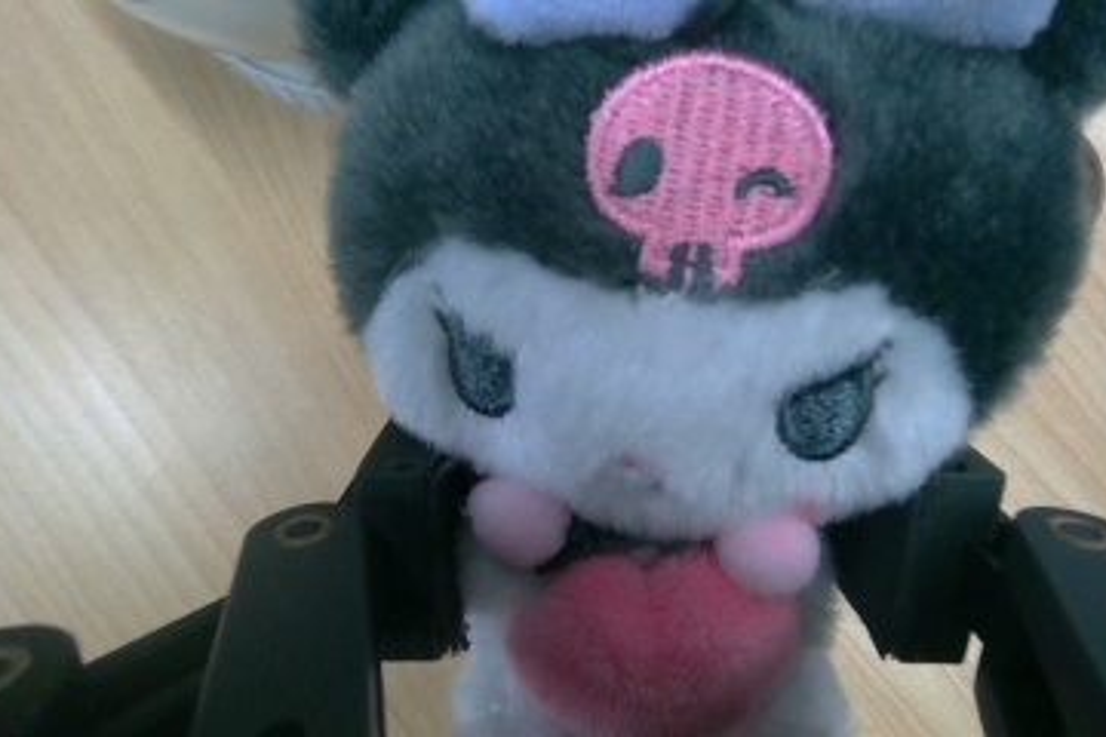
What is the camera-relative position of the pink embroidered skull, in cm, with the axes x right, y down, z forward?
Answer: (1.1, -2.0, 5.8)
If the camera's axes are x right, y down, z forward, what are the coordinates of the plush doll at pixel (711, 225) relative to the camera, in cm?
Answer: (1.1, -1.3, 6.0)
